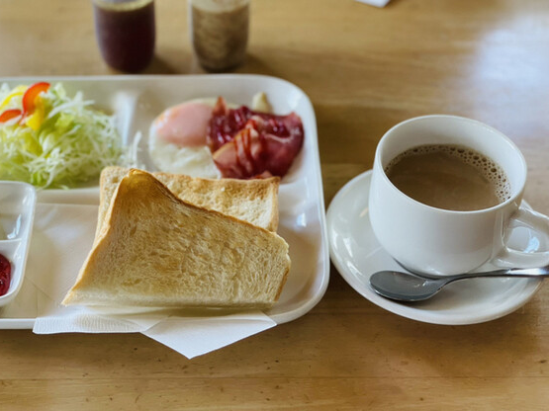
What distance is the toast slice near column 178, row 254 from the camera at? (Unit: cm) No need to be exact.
60 centimetres
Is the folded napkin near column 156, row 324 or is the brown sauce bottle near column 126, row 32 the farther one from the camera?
the brown sauce bottle
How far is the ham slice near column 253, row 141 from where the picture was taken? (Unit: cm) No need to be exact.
70 centimetres
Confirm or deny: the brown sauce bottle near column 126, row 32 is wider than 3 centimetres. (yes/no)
yes
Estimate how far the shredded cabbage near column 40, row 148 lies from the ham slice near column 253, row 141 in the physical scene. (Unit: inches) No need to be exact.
6 inches
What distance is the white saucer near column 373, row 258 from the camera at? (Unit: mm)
625 millimetres
